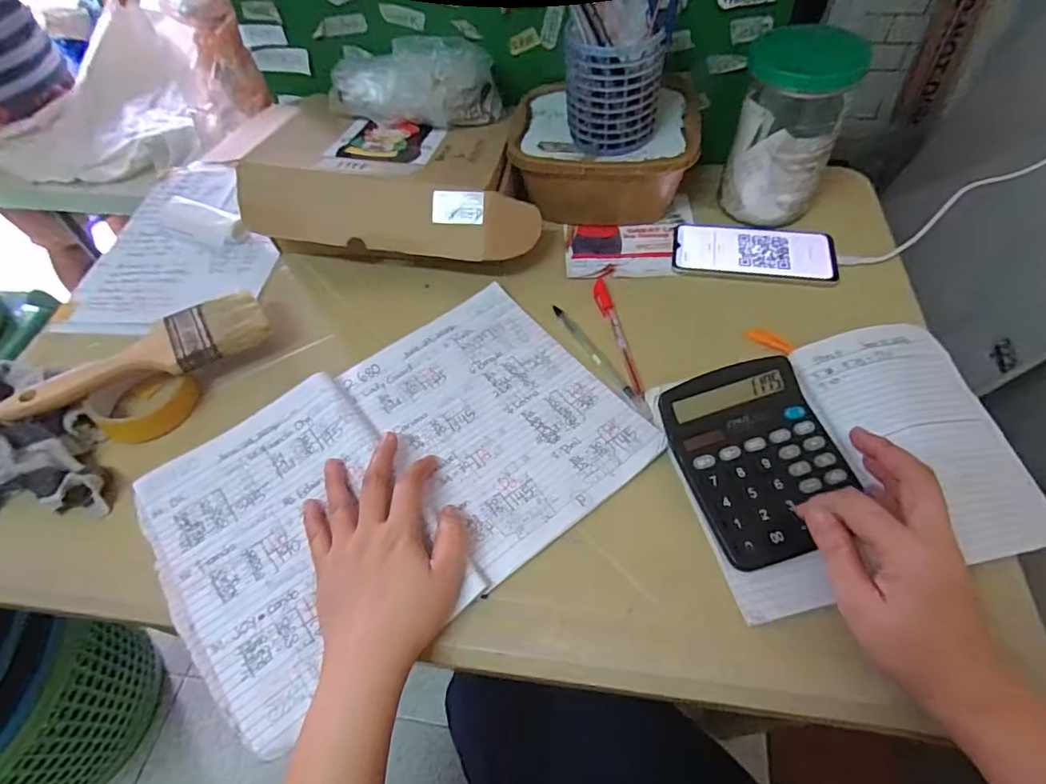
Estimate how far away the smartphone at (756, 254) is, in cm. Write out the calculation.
Edges: (673, 247), (837, 259)
Actual size parallel to the image plane ≈ 17.2 cm
Apparent size = √((837 - 673)² + (259 - 247)²) = 164 px
Focal length ≈ 540 px
Distance from the camera = focal length × actual size / apparent size = 540 × 17.2 / 164 = 56.6 cm
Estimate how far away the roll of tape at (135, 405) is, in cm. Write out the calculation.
Edges: (87, 415), (202, 393)
Actual size parallel to the image plane ≈ 10.6 cm
Apparent size = √((202 - 87)² + (415 - 393)²) = 117 px
Distance from the camera = focal length × actual size / apparent size = 540 × 10.6 / 117 = 48.9 cm
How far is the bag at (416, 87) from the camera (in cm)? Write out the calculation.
Edges: (330, 82), (494, 82)
Actual size parallel to the image plane ≈ 17.6 cm
Apparent size = 494 - 330 = 164 px
Distance from the camera = focal length × actual size / apparent size = 540 × 17.6 / 164 = 58.0 cm
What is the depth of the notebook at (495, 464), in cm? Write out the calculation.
Edges: (181, 640), (560, 342)
Actual size parallel to the image plane ≈ 39.8 cm
Apparent size = √((560 - 181)² + (640 - 342)²) = 482 px
Distance from the camera = focal length × actual size / apparent size = 540 × 39.8 / 482 = 44.6 cm
